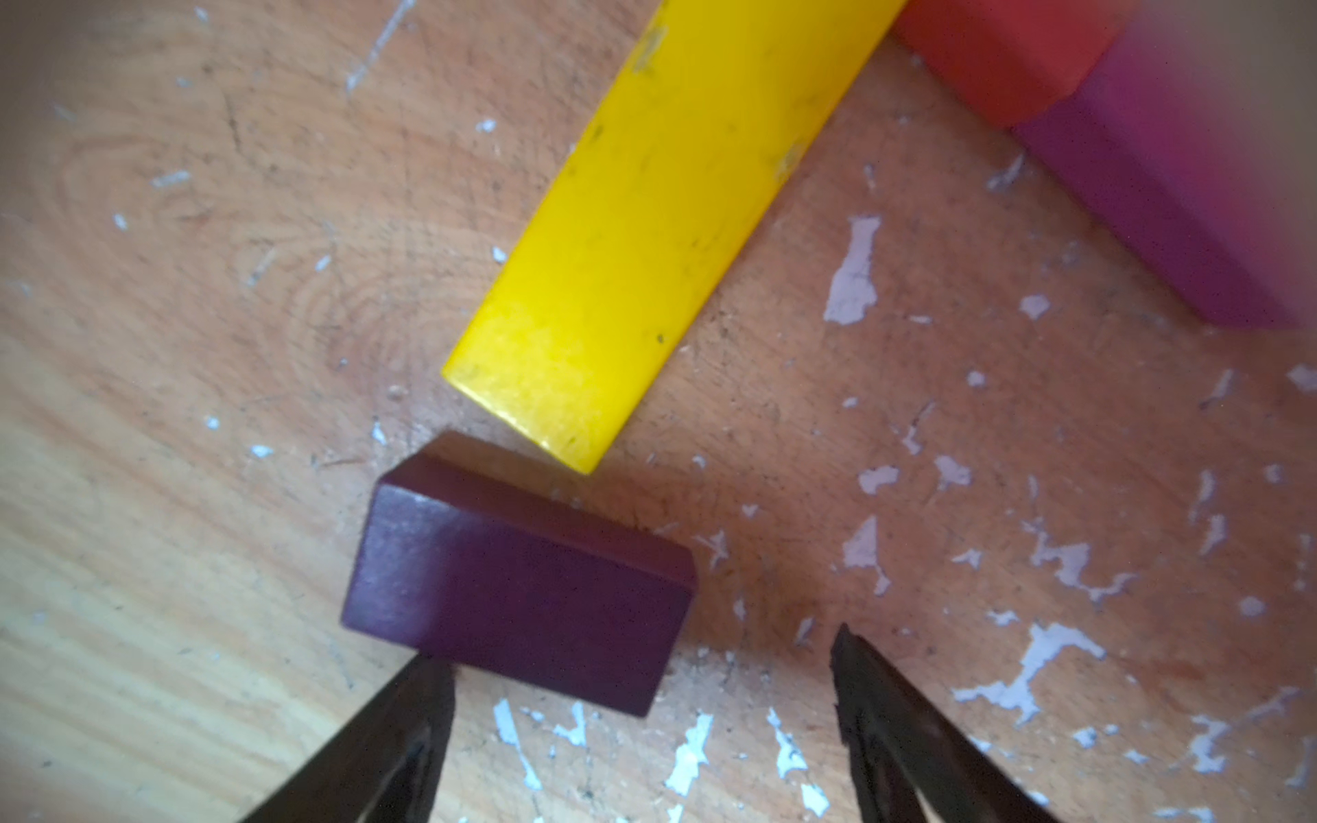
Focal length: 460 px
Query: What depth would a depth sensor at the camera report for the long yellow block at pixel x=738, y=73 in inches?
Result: 2.8 inches
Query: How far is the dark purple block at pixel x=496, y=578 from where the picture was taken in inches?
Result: 3.2 inches
